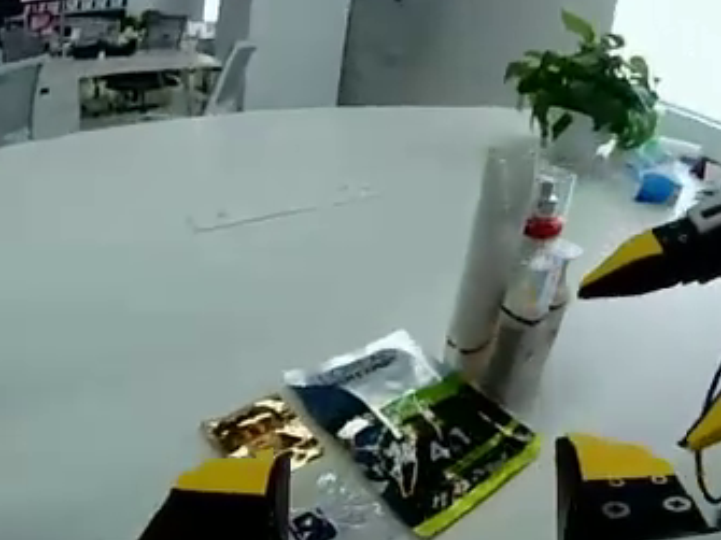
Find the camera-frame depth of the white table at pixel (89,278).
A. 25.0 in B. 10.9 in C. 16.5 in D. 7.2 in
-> C
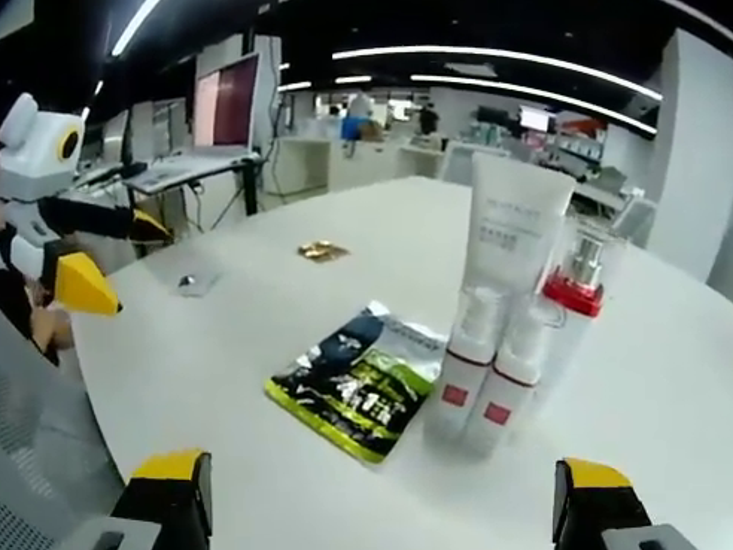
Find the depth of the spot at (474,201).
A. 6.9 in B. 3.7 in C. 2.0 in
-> A
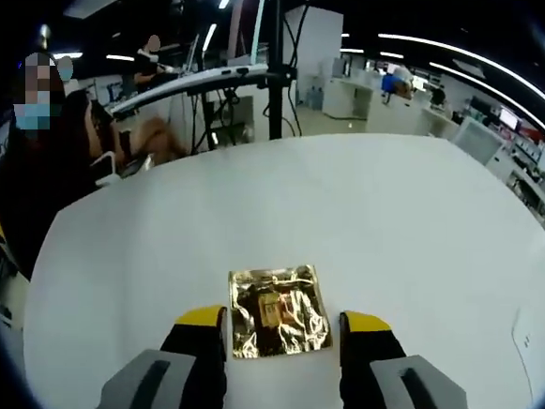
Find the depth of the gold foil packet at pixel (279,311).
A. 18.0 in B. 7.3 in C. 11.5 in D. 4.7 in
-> D
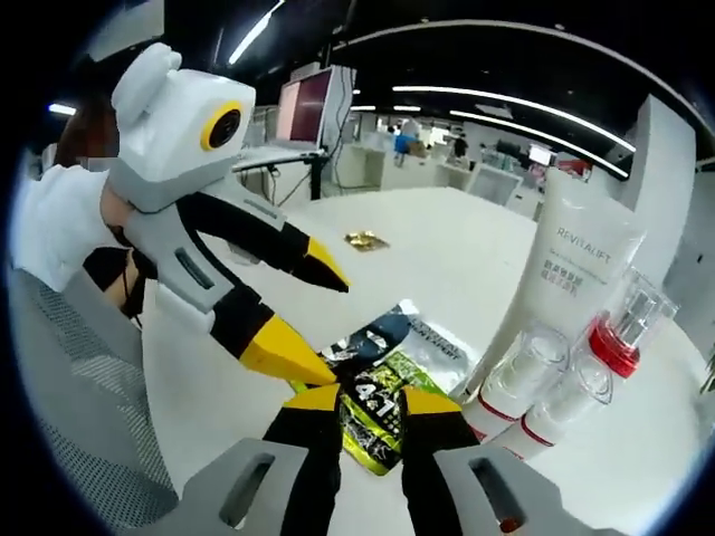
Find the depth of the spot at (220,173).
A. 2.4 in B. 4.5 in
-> B
